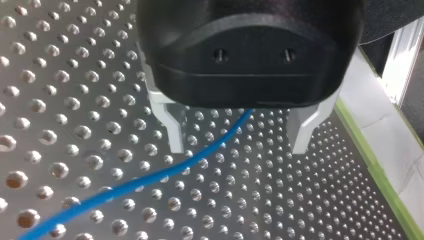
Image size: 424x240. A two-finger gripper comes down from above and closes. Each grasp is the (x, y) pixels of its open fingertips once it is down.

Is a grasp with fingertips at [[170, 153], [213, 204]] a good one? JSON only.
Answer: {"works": false, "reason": "slips"}

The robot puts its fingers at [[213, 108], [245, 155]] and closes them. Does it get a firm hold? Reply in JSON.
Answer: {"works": true}

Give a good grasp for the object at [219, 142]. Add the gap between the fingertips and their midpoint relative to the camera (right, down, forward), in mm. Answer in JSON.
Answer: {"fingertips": [[211, 127], [231, 153]], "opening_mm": 28, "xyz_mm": [5, 9, 256]}

